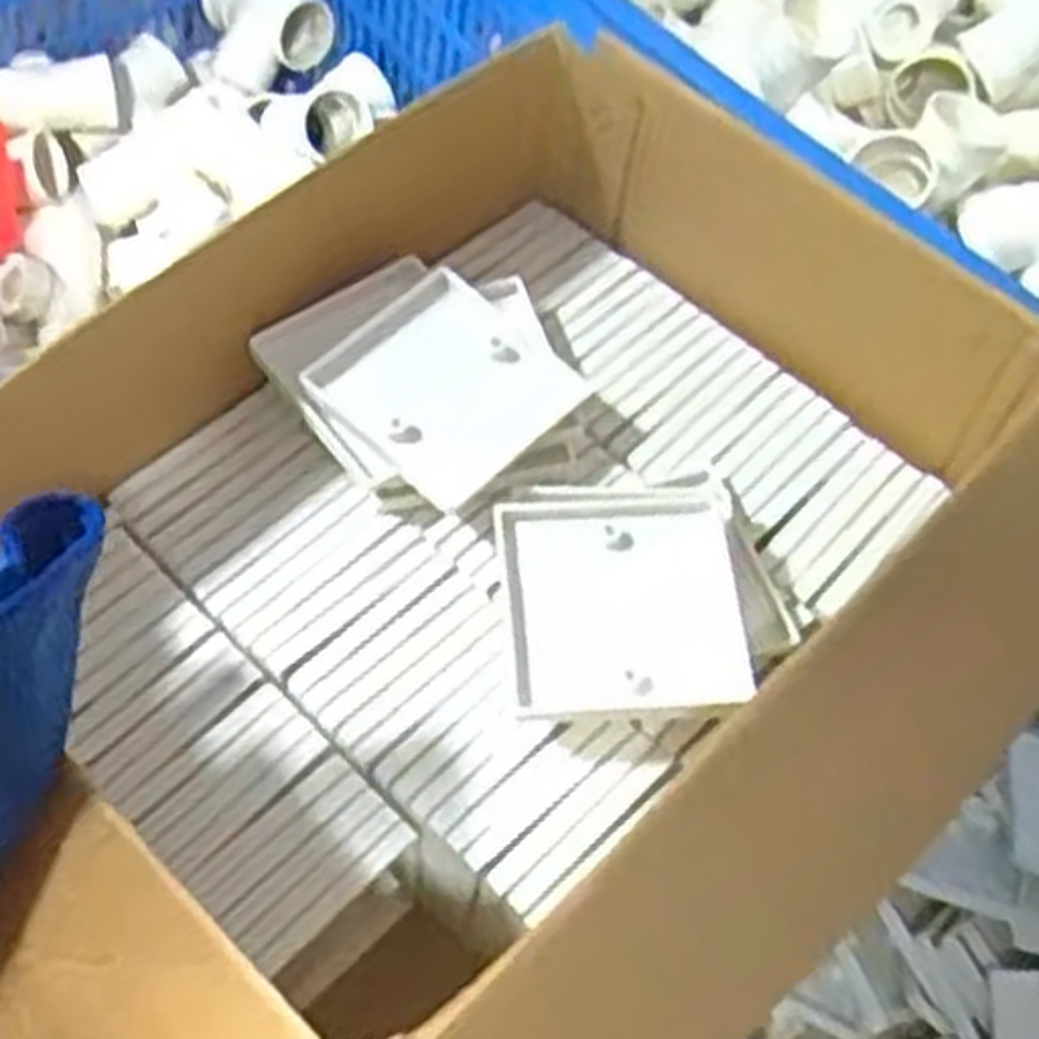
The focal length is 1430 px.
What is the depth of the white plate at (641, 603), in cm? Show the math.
Edges: (507, 603), (741, 604)
Actual size ~ 8.7 cm
Size in pixels = sqrt((741 - 507)**2 + (604 - 603)**2) = 234 px
Depth = focal length * actual size / size in pixels = 1430 * 8.7 / 234 = 53.2 cm
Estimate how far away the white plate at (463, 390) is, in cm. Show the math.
Edges: (387, 464), (542, 329)
Actual size ~ 8.4 cm
Size in pixels = sqrt((542 - 387)**2 + (464 - 329)**2) = 206 px
Depth = focal length * actual size / size in pixels = 1430 * 8.4 / 206 = 58.3 cm
